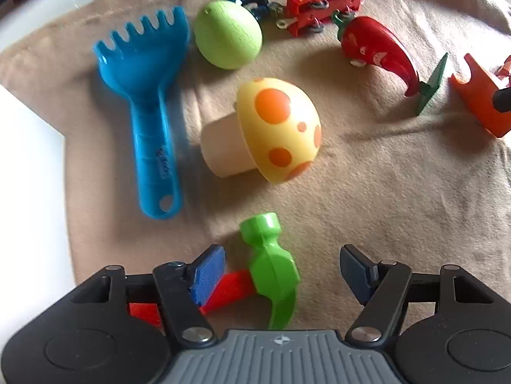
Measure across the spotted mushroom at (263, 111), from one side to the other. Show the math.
Real size ≈ 5.2 cm
Opposite edges: (257, 168), (268, 78)
Size in the image = √((268 - 257)² + (168 - 78)²) = 91 px
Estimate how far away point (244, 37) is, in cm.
18.8
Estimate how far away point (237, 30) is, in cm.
18.2
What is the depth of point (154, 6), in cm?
24.9
